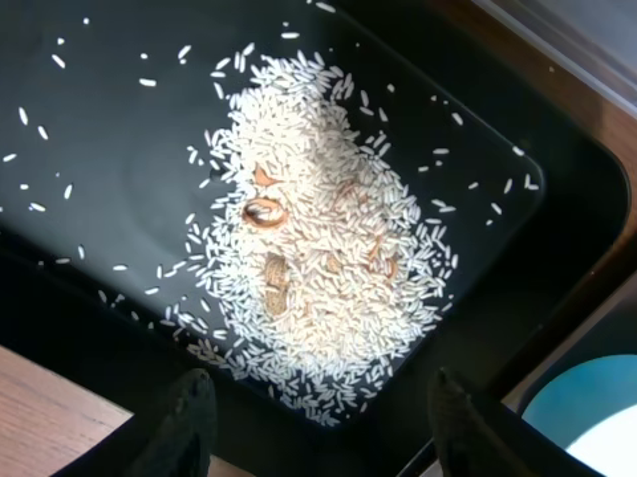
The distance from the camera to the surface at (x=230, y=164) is 183mm.
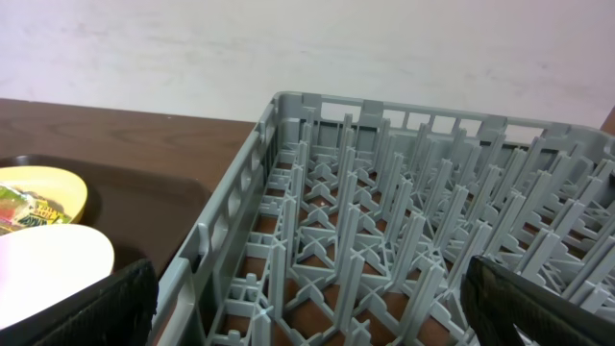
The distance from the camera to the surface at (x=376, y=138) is 483mm.
